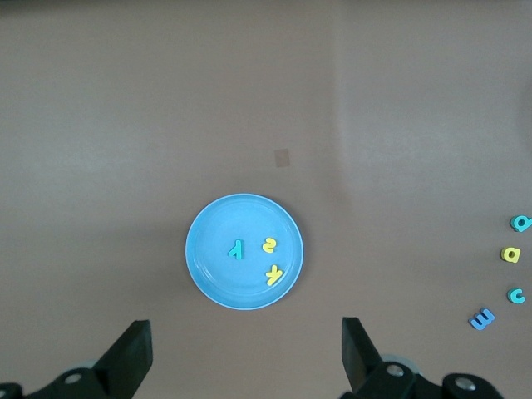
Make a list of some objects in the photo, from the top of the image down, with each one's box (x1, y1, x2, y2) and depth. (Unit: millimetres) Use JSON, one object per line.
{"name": "blue plate", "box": [185, 194, 303, 310], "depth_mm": 558}
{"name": "yellow letter", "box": [263, 238, 277, 254], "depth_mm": 550}
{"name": "yellow letter", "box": [500, 247, 521, 263], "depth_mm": 541}
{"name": "yellow letter", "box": [266, 265, 283, 286], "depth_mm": 554}
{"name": "blue letter", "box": [507, 288, 526, 304], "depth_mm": 540}
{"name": "blue letter", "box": [469, 308, 495, 330], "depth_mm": 542}

